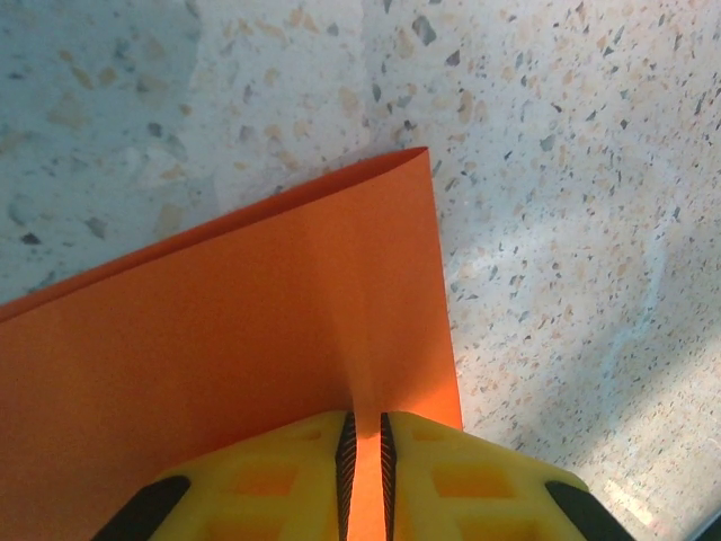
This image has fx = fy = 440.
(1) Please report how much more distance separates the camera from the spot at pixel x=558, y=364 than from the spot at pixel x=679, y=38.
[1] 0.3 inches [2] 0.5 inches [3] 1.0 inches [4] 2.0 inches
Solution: 3
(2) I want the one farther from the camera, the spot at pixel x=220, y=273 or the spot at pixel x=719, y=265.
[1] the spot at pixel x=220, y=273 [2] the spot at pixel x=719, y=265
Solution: 2
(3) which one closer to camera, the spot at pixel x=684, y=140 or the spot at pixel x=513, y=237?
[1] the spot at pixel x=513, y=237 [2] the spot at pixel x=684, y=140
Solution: 1
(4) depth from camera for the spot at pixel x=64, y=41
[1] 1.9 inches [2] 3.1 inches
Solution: 1
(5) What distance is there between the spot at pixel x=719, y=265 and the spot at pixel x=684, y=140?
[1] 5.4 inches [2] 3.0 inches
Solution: 2
